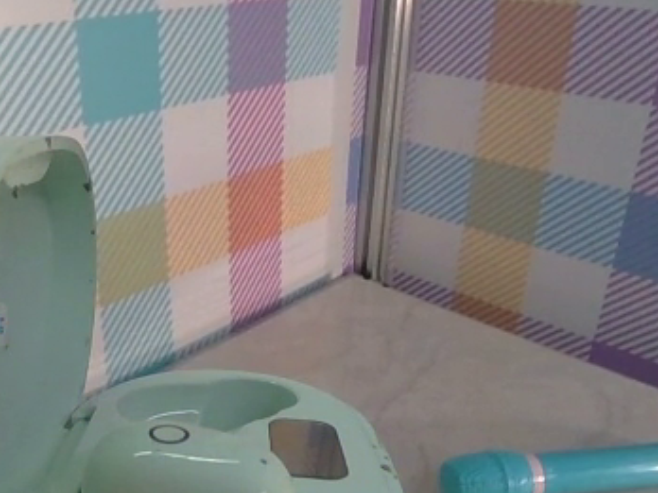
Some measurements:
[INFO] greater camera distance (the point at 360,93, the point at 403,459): the point at 360,93
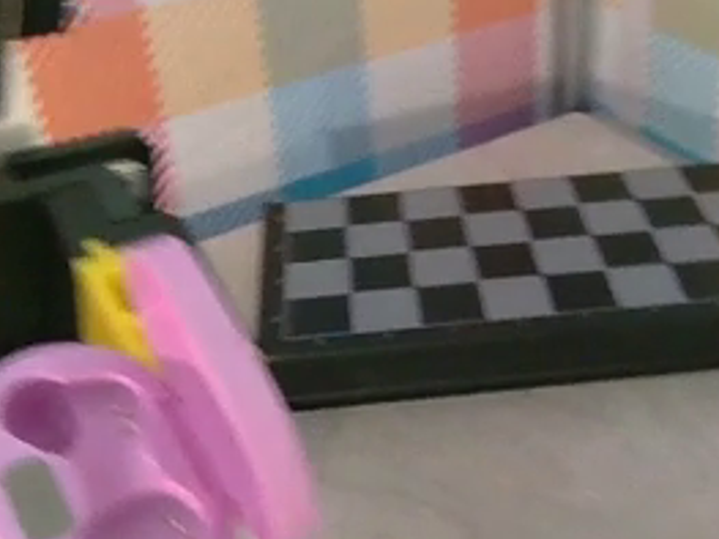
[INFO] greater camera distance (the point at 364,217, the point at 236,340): the point at 364,217
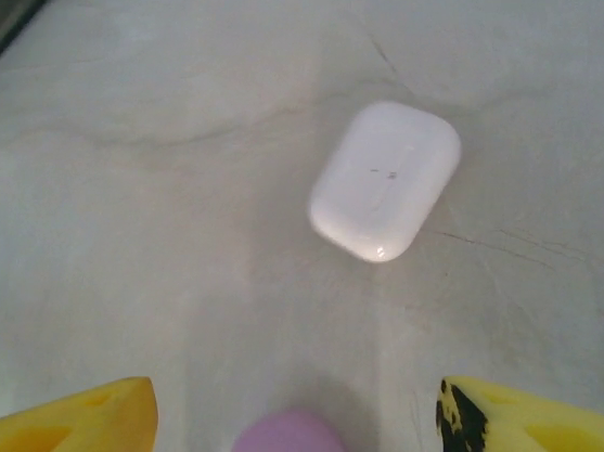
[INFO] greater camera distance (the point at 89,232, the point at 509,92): the point at 89,232
